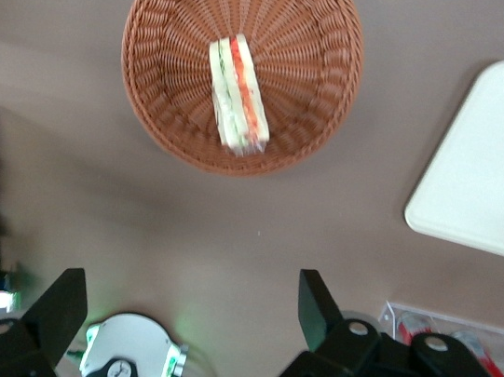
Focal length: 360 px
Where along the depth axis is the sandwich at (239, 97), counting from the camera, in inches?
Roughly 16.4 in.
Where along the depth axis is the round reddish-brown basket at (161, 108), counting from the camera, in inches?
Roughly 19.6 in.
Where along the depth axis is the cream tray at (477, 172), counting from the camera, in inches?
Roughly 20.5 in.
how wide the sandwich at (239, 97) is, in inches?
Roughly 2.2 in.
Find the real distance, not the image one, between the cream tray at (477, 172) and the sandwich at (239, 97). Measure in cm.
Roughly 37.6 cm.
